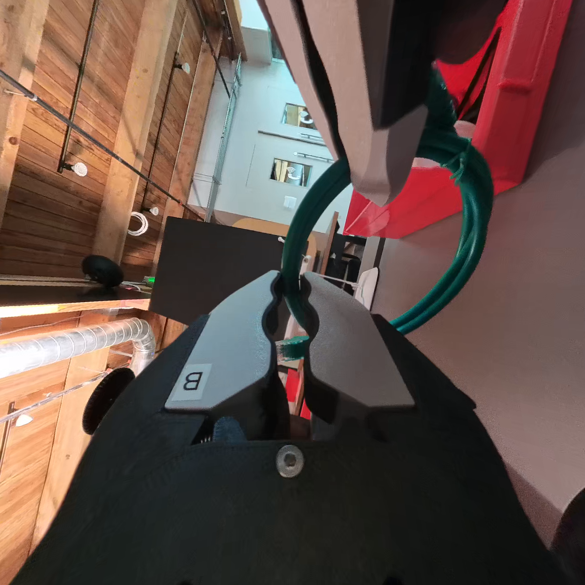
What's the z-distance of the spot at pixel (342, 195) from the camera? Approximately 480 cm.
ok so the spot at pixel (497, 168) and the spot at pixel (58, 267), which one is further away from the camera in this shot The spot at pixel (58, 267).
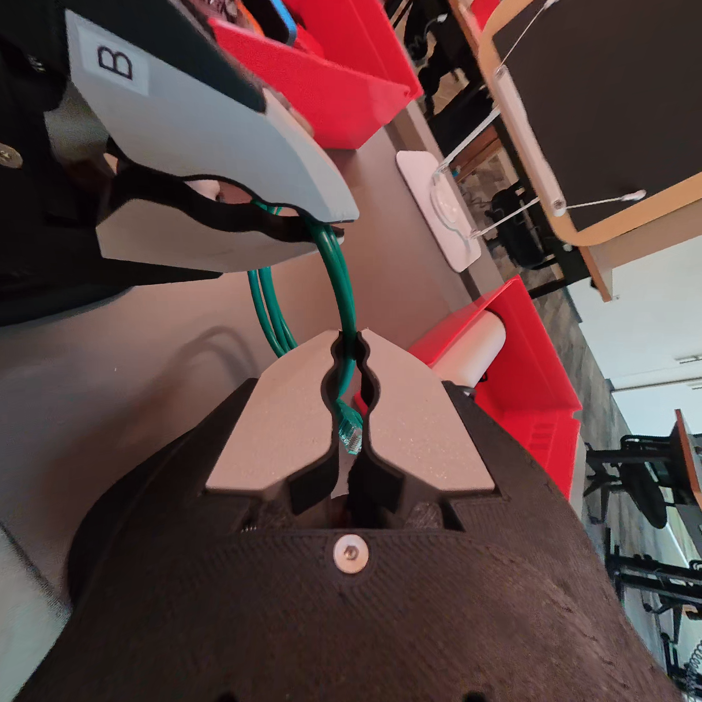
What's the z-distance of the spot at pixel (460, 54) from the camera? Approximately 143 cm.
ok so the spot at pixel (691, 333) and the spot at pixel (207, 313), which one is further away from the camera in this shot The spot at pixel (691, 333).
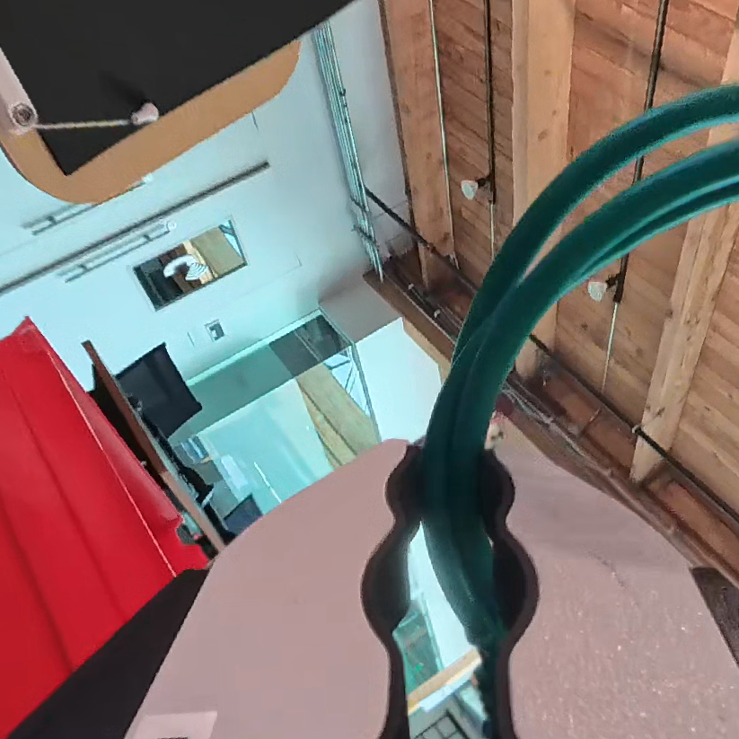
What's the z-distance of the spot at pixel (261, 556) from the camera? Approximately 10 cm.
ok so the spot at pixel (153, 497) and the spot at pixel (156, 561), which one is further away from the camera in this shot The spot at pixel (153, 497).
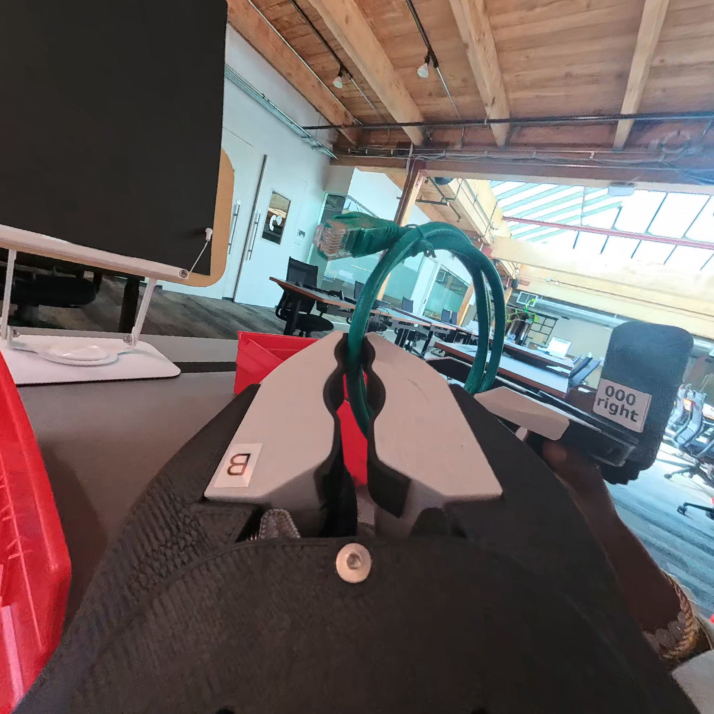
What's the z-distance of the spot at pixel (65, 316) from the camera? Approximately 233 cm.
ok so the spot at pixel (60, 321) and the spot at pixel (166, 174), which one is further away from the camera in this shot The spot at pixel (60, 321).
